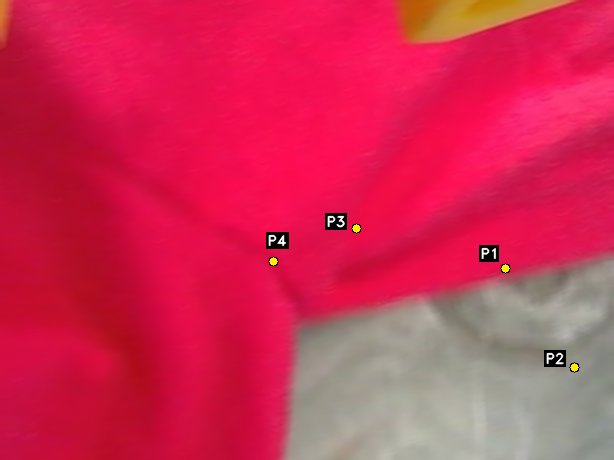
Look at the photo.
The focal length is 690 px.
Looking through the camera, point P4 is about 179 mm away.
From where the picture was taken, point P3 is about 199 mm away.
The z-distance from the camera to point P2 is 282 mm.
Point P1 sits 251 mm from the camera.
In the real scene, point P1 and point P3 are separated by 76 mm, point to point.
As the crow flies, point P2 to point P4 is 159 mm.
